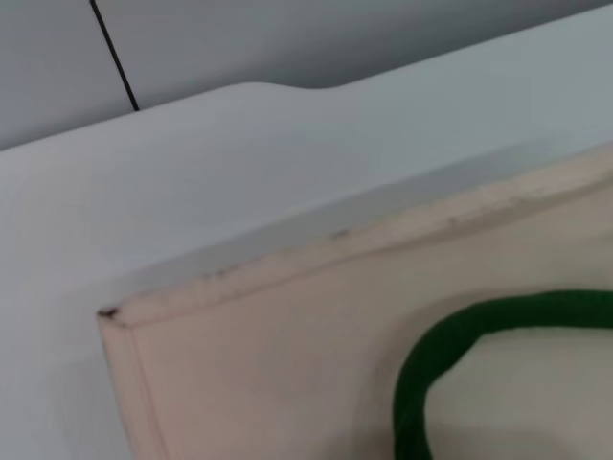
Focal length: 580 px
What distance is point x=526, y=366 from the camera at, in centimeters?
roughly 22.4 cm

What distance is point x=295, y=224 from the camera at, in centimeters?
roughly 29.9 cm

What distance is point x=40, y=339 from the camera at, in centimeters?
roughly 27.2 cm

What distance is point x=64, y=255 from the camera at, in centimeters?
roughly 29.5 cm

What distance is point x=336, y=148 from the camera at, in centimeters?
roughly 32.1 cm

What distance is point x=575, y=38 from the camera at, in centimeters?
roughly 35.0 cm

